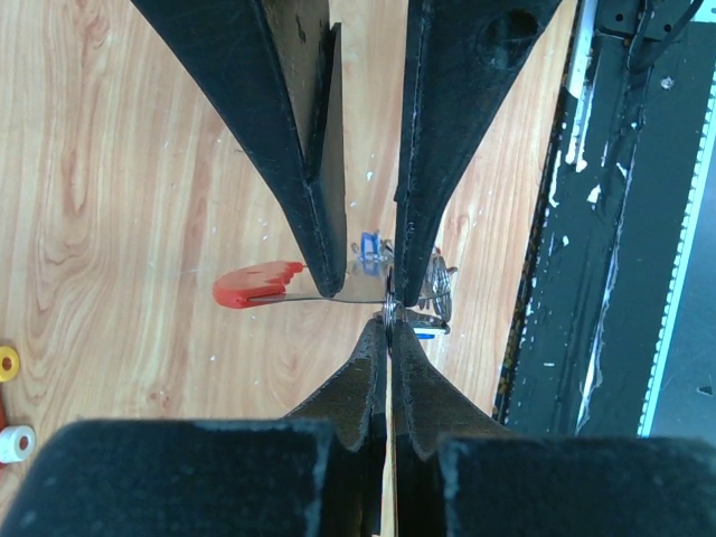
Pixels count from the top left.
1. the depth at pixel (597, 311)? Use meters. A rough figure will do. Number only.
0.39
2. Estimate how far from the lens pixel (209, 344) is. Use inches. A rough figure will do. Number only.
16
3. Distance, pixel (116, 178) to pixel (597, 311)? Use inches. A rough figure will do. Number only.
16
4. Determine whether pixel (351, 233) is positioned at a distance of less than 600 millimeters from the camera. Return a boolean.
true
